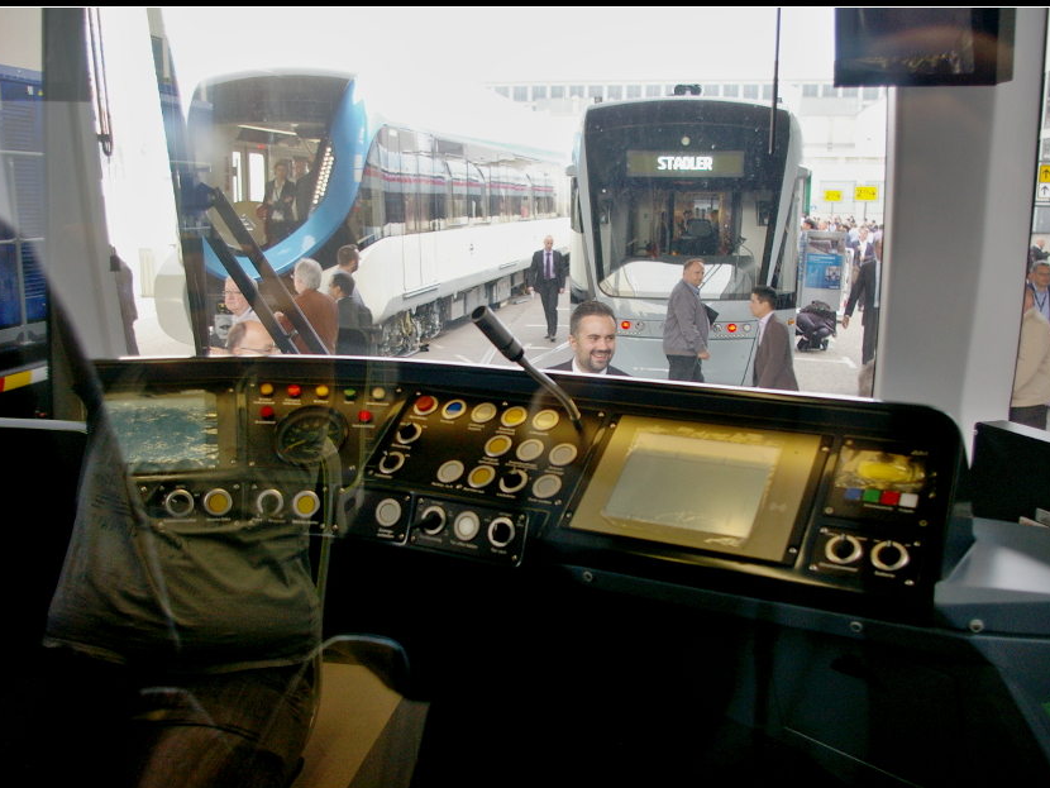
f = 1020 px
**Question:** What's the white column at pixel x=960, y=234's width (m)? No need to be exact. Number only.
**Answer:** 0.2

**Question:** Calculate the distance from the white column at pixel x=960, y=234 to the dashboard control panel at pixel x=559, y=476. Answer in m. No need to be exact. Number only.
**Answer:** 0.7

